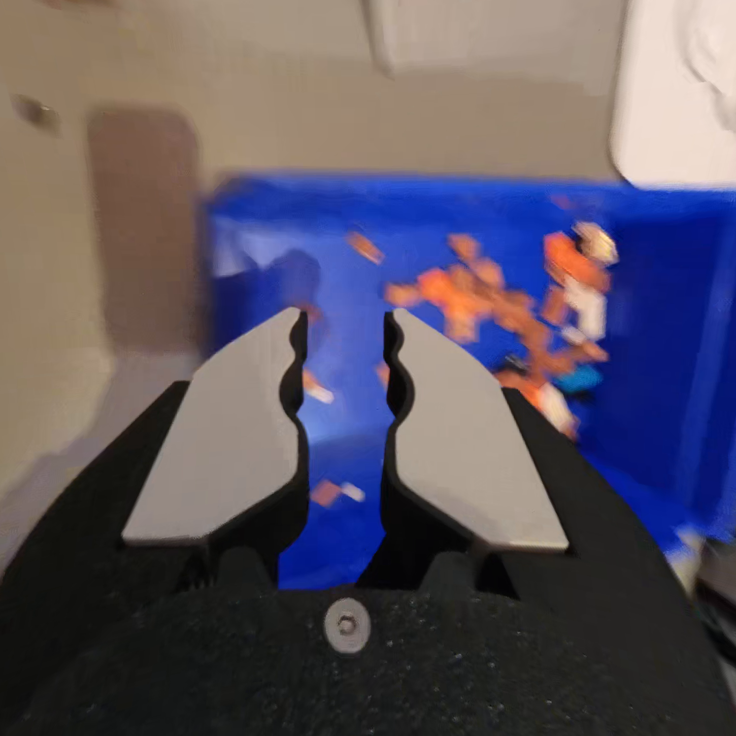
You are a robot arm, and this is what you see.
Is the spot at pixel 414,324 nearer to the point the photo was taken from than the spot at pixel 725,308?
[a] No
[b] Yes
[b]
What is the direct line distance between the spot at pixel 184,366 and the spot at pixel 493,285?
[a] 58.2 centimetres
[b] 20.0 centimetres
[c] 34.2 centimetres
[d] 99.2 centimetres
[b]
Looking at this photo, would you say the spot at pixel 325,504 is nearer to the camera than the spot at pixel 184,366?
[a] No
[b] Yes
[a]
Camera distance of the spot at pixel 524,371?
[a] 14.1 centimetres
[b] 64.7 centimetres
[c] 30.2 centimetres
[c]
From the spot at pixel 325,504, how far is the spot at pixel 584,177?
[a] 58.7 centimetres
[b] 28.8 centimetres
[c] 119.4 centimetres
[b]
Tell me the distance from the camera to the spot at pixel 493,285.
[a] 27.5 centimetres
[b] 54.5 centimetres
[a]
Can you estimate how far the spot at pixel 725,308 is from the spot at pixel 414,324?
[a] 108.2 centimetres
[b] 229.1 centimetres
[c] 24.1 centimetres
[d] 51.1 centimetres
[c]
